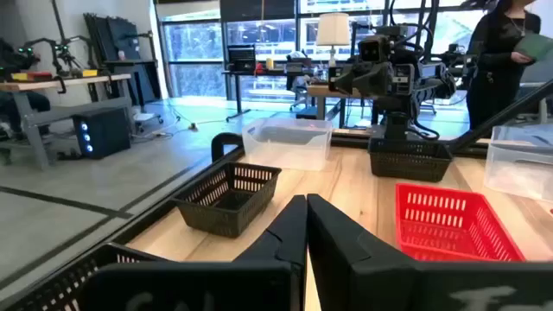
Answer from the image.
To aim the arm at the black perforated plastic basket located at (50,295), jog it 236 millimetres left and 165 millimetres down.
Straight-line range from the fingertips to the red perforated basket located at (450,229): 382 millimetres.
In the pointing direction, the distance still to close between the jaws and the black perforated plastic basket located at (50,295) is 113 millimetres.
